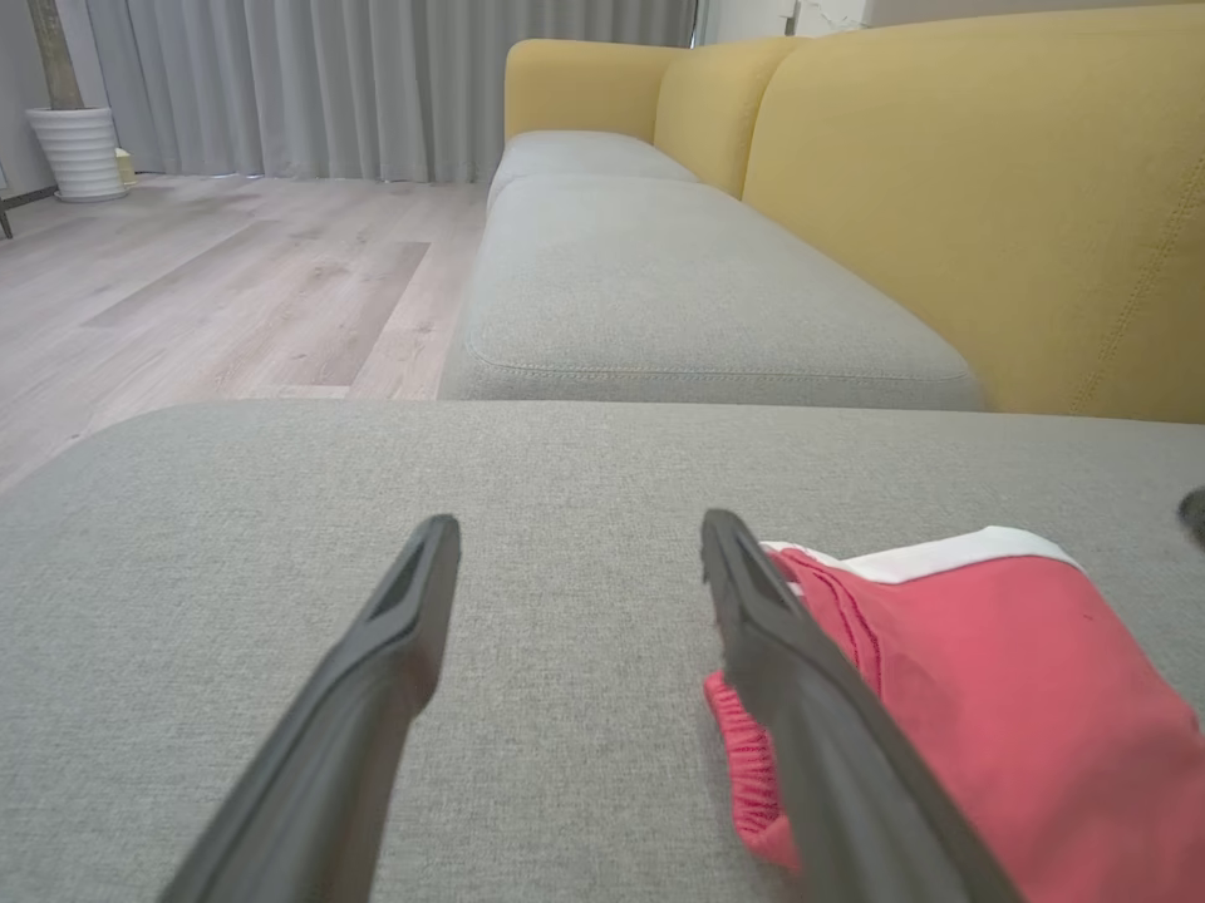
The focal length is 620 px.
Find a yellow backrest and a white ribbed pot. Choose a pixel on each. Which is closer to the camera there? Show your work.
Yellow backrest: pixel (1027, 190), depth ≈ 62.5 cm
White ribbed pot: pixel (75, 151), depth ≈ 256.5 cm
Compare the depths: 62.5 < 256.5
Closer: yellow backrest
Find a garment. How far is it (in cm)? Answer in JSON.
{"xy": [1004, 677], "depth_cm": 17.7}
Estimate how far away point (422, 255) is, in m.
2.119
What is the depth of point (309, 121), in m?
3.236
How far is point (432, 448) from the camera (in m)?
0.366
